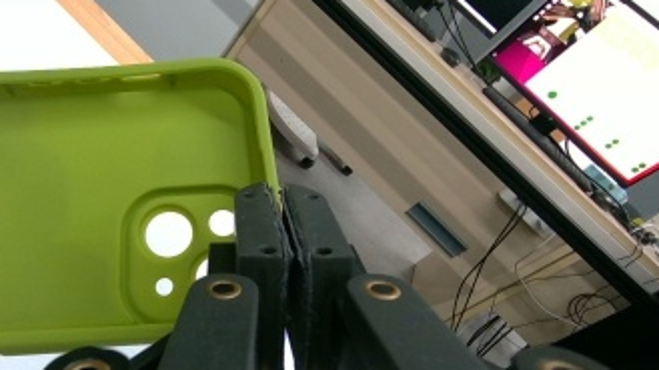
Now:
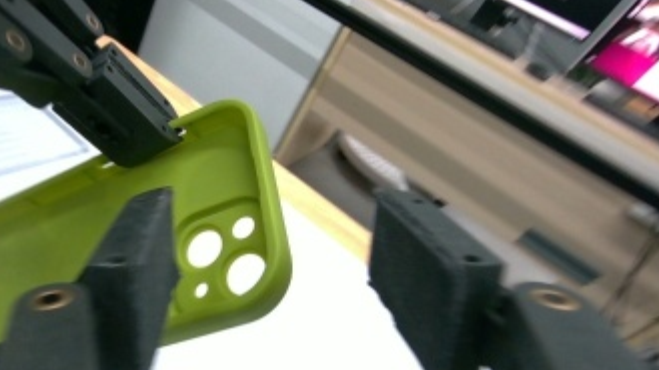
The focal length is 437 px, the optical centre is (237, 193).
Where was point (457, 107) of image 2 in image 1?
[376, 78]
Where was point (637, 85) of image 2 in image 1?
[528, 84]
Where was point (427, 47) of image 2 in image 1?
[358, 13]
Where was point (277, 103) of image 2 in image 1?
[204, 45]
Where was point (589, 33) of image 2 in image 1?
[498, 30]
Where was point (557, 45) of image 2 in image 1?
[470, 37]
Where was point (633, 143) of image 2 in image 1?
[514, 135]
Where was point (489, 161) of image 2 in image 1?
[395, 135]
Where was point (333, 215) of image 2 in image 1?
hidden
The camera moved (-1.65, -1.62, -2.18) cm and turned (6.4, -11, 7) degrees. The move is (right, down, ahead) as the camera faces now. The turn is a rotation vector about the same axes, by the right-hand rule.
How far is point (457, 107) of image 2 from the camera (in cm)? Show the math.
Same point in image 1: (376, 78)
Lens distortion: small
Without the rotation = (376, 78) rotated by (-6.4, 11, -7) degrees = (457, 100)
Disparity in y = 100 - 107 = -7 px, too small to triangulate
Estimated depth ≈ 129.2 cm
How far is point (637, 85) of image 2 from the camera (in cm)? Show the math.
Same point in image 1: (528, 84)
Lens distortion: small
Without the rotation = (528, 84) rotated by (-6.4, 11, -7) degrees = (641, 77)
Disparity in y = 77 - 85 = -8 px, too small to triangulate
Estimated depth ≈ 132.0 cm
